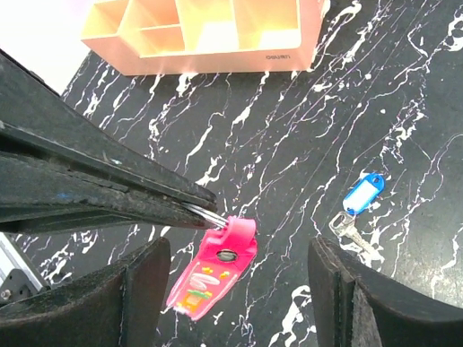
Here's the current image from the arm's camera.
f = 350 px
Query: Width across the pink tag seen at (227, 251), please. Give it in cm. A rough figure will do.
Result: 2 centimetres.
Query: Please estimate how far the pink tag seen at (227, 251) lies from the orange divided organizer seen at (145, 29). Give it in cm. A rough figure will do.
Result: 46 centimetres.
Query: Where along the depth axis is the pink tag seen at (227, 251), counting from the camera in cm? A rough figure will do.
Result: 12 centimetres.
